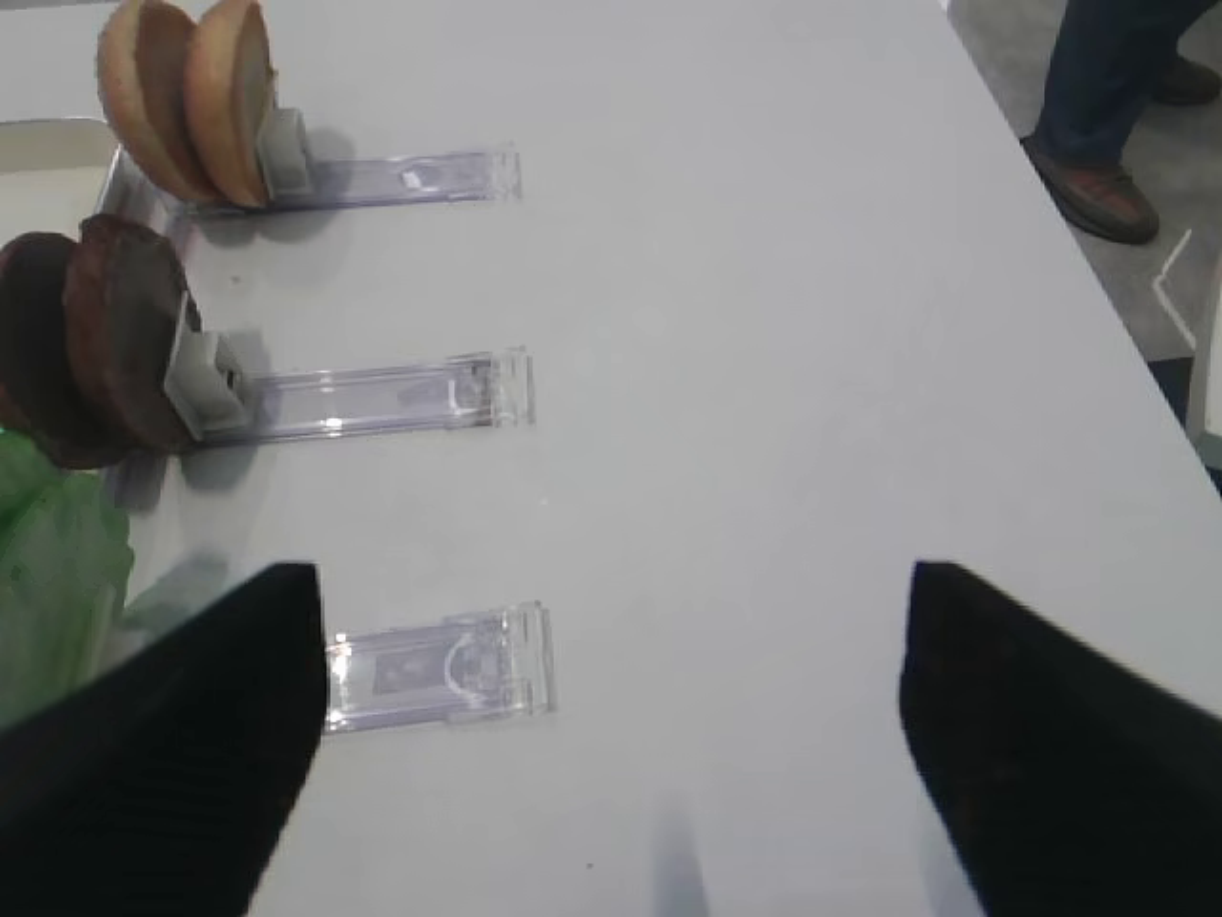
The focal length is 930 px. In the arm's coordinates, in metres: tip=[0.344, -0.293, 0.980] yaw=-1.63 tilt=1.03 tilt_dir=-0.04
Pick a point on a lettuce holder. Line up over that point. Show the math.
Lettuce holder: at (440, 669)
Spot straight below the gripper: (630, 908)
Gap right in the picture: about -0.062 m
Gap up in the picture: about 0.071 m
Picture right, in the arm's axes = (cos(yaw), sin(yaw)) = (cos(-1.63), sin(-1.63)) = (-0.059, -0.998)
Picture up, in the arm's axes = (-sin(yaw), cos(yaw)) = (0.998, -0.059)
Move = gap right * picture right + gap up * picture up = -0.062 * (-0.059, -0.998) + 0.071 * (0.998, -0.059) = (0.075, 0.058) m
Goal = tip + move = (0.344, -0.293) + (0.075, 0.058) = (0.419, -0.235) m
Length of the move = sqrt(0.075^2 + 0.058^2) = 0.095 m
Lined up to begin with (within 0.02 m)? 0.095 >= 0.02, so no
